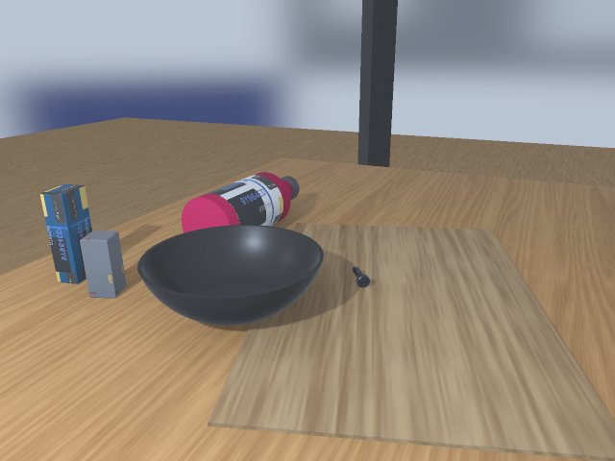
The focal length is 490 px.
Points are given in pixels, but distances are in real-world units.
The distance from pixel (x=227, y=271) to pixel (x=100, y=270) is 10.5 centimetres.
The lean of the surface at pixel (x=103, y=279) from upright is 0 deg.
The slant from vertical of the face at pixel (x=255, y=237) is 26 deg.
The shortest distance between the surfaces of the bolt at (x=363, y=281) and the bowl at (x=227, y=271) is 4.5 centimetres.
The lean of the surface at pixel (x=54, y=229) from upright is 0 deg.
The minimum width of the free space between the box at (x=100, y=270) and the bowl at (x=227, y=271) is 3.3 centimetres.
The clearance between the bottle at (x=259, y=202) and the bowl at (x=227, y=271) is 2.2 centimetres.
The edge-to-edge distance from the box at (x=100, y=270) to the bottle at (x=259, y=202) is 8.7 centimetres.
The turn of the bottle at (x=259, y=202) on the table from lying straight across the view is 62 deg.
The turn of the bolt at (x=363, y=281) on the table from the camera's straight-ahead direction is 10 deg.
